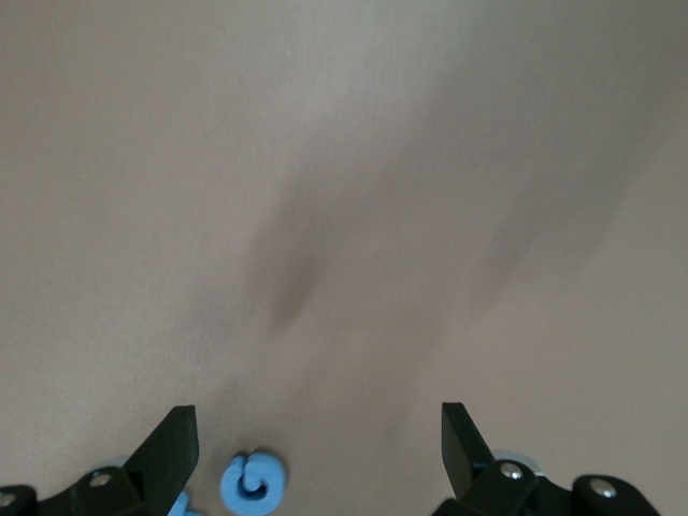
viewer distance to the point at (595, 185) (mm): 202
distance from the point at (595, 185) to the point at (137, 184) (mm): 220
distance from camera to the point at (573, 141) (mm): 199
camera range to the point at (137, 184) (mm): 193
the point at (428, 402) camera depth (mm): 215
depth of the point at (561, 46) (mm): 192
